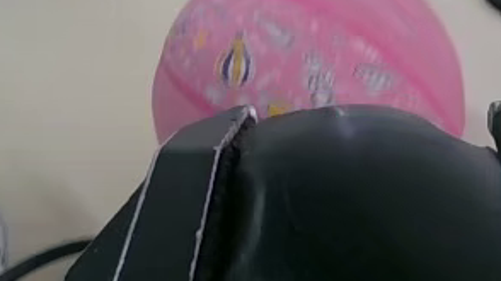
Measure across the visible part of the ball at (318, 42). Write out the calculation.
Actual size: about 14.9 cm
Edge pixels: (162, 46), (450, 40)
Apparent size = sqrt((450 - 162)^2 + (46 - 40)^2) = 288 px
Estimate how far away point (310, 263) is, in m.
0.065
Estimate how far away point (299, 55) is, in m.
0.307
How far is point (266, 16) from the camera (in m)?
0.316
